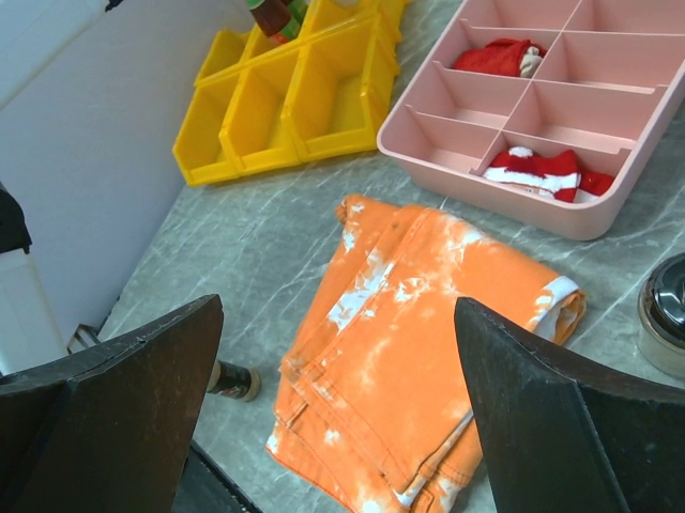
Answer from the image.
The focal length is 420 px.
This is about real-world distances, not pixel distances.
The estimated distance from the point at column 301, row 206 to the point at column 290, row 187 is 0.047 metres.
Of the point at column 565, row 434 and the point at column 290, row 187, the camera is closer to the point at column 565, row 434.
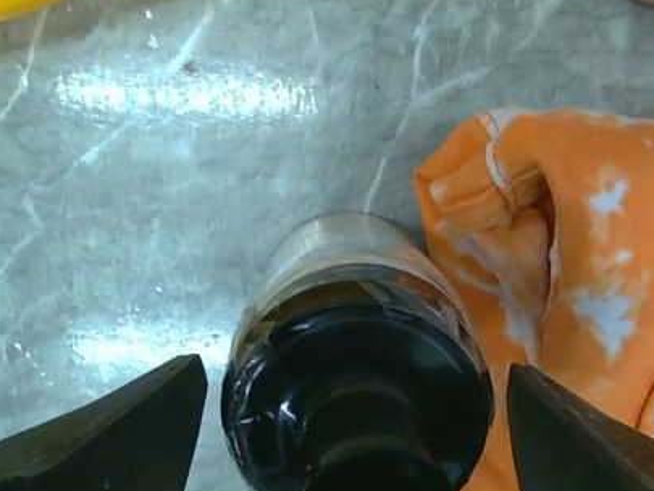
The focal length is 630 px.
The estimated distance from the point at column 225, row 191 to the point at column 561, row 197 is 0.116 metres.
Of the point at column 226, row 257 and the point at column 561, row 197, the camera is closer to the point at column 561, row 197.
